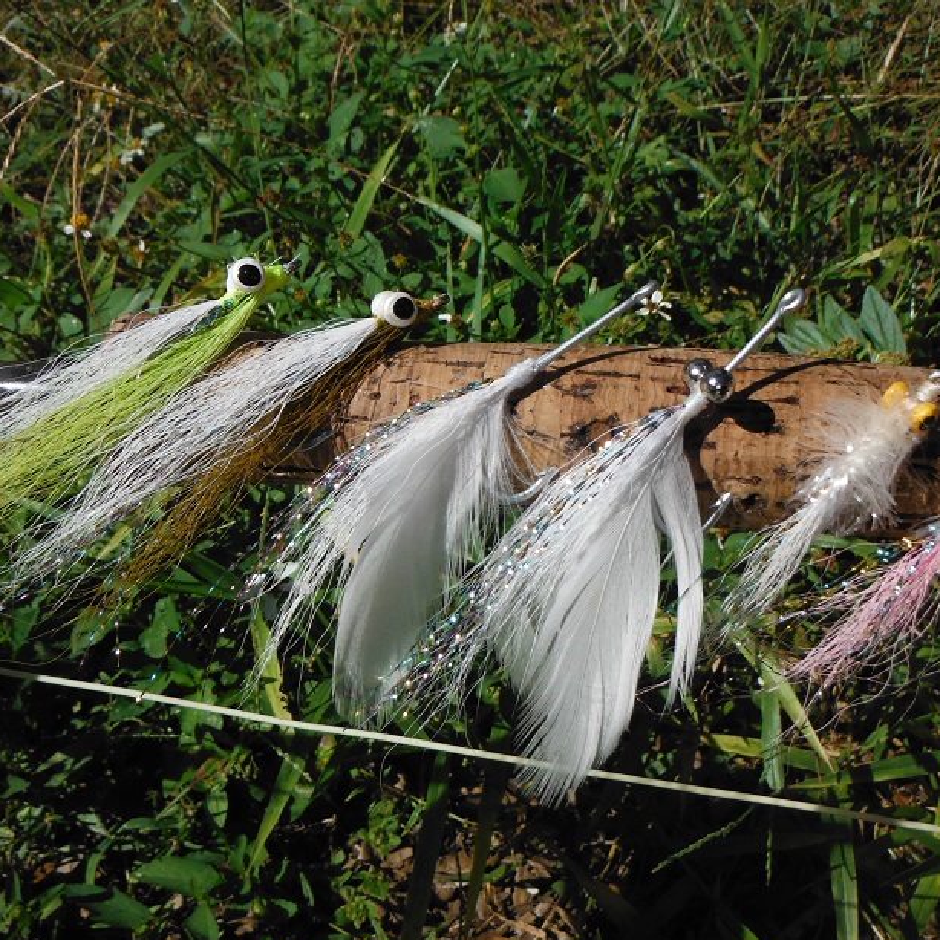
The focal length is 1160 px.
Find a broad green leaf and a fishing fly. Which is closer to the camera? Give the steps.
Broad green leaf: pixel (181, 876), depth: about 23.2 cm
Fishing fly: pixel (584, 588), depth: about 19.8 cm
Compare the depths: 19.8 < 23.2
Closer: fishing fly
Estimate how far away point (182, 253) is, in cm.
31.2
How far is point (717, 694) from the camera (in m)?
0.258
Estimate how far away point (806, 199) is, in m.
0.304
